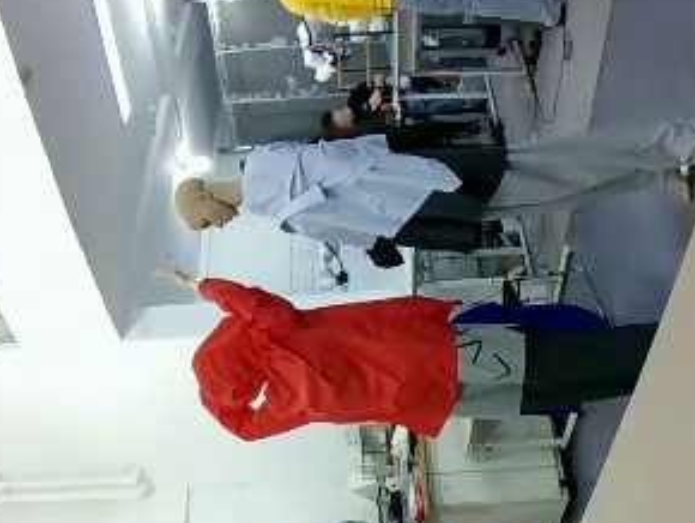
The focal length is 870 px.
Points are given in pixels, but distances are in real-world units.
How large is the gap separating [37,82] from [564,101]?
234.8cm

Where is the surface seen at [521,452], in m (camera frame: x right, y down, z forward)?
(0.988, 1.079, 4.794)

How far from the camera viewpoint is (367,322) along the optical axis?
2.688 meters

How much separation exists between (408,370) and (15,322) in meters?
2.439

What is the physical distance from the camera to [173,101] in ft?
15.774

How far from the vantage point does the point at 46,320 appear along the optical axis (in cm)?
418.4

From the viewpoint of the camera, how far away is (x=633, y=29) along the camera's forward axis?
313.2 centimetres

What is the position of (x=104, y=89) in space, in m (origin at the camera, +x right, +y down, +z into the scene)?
(-1.141, -0.819, 3.937)

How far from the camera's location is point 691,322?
0.653 meters

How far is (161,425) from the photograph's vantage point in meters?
5.374

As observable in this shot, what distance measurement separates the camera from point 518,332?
256.9 cm

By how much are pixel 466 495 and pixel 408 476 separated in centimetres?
65.0

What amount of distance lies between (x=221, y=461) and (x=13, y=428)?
1.564 m

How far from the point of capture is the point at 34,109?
329.4 cm

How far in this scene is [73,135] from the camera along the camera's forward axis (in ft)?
12.044

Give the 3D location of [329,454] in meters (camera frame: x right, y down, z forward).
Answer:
(-0.147, 1.464, 6.512)

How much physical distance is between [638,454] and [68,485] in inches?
214.13
